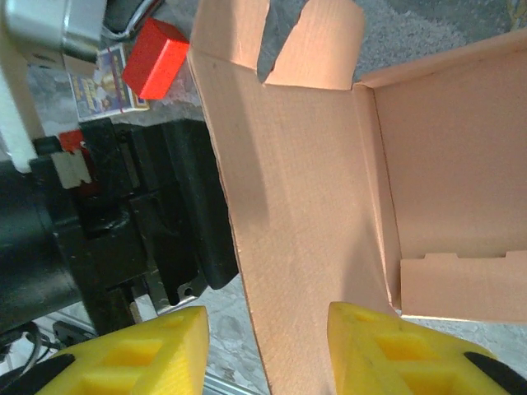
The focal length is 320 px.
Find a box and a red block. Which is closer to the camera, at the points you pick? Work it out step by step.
Box: pixel (375, 192), depth: about 21.7 cm
Red block: pixel (156, 59), depth: about 26.3 cm
Comparison: 21.7 < 26.3
Closer: box
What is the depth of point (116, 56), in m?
0.297
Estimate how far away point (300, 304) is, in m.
0.122
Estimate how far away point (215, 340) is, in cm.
35.5
